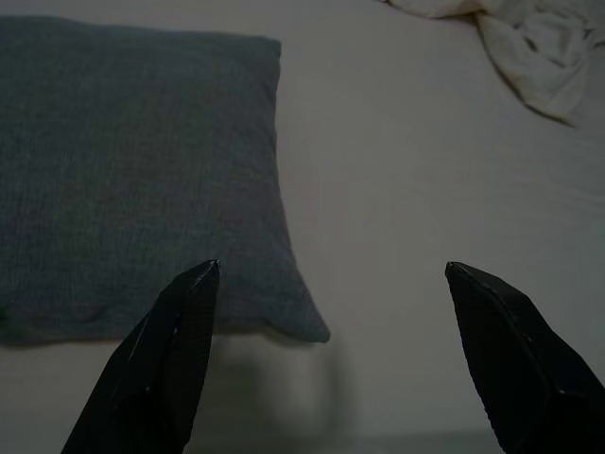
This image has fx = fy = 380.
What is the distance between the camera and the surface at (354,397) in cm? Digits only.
24.0
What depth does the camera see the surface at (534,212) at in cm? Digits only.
37.9
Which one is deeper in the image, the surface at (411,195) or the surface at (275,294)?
surface at (411,195)
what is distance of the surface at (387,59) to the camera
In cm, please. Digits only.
51.2
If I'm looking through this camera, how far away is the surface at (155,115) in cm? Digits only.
22.6
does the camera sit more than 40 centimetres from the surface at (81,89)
no
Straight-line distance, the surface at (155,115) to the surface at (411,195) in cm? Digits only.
23.2
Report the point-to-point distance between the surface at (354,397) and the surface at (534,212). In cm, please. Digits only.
26.9
